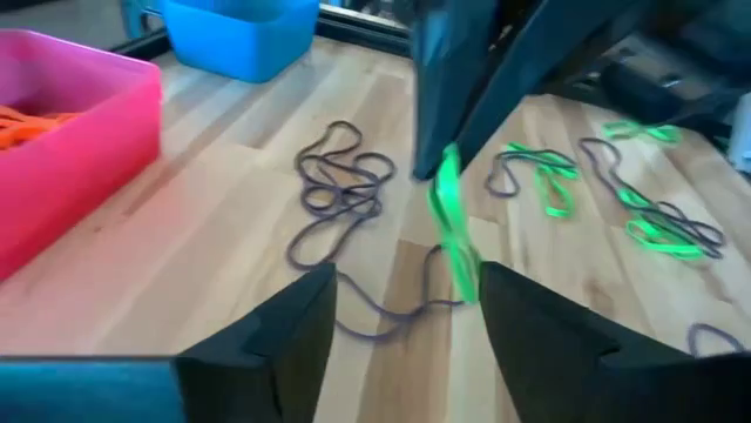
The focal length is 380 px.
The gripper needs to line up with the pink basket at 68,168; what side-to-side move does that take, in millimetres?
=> left by 190
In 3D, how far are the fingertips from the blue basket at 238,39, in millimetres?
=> 379
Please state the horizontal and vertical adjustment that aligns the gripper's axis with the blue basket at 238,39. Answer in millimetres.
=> left by 156 / up by 92
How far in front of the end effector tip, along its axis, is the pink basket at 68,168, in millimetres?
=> 116
